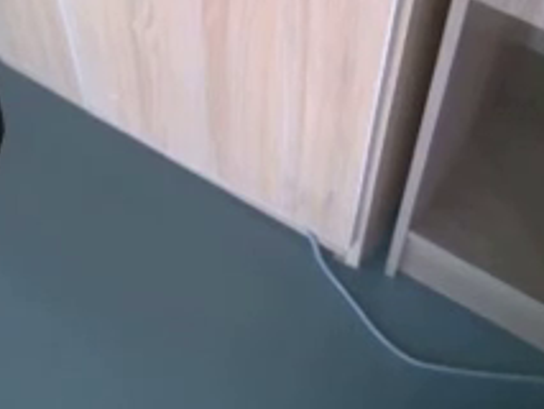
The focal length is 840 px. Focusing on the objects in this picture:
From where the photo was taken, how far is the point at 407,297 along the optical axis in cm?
104.9

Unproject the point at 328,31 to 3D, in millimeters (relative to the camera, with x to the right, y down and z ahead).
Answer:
(46, -148, 710)

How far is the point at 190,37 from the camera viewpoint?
2.691 feet

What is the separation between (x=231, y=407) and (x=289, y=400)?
0.068 meters

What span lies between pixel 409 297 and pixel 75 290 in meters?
0.416

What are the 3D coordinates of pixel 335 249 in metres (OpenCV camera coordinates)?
(0.073, 0.052, 1.000)

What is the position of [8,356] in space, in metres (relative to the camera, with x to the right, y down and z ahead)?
(-0.316, 0.181, 1.001)

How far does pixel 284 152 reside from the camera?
890 mm

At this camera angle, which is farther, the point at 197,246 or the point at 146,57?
the point at 197,246

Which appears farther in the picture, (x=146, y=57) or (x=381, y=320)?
(x=381, y=320)

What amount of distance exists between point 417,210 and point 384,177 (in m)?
0.091

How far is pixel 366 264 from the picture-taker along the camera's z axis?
106.6 cm

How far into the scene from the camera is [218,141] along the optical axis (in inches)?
37.18

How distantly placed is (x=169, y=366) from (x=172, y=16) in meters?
0.423

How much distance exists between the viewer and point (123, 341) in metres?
1.016

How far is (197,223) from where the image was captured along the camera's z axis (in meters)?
1.104

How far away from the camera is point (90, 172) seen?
1143 millimetres

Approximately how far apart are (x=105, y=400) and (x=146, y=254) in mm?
194

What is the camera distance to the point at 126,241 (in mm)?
1089

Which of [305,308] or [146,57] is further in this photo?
[305,308]

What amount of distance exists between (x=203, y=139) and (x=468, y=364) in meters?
0.408
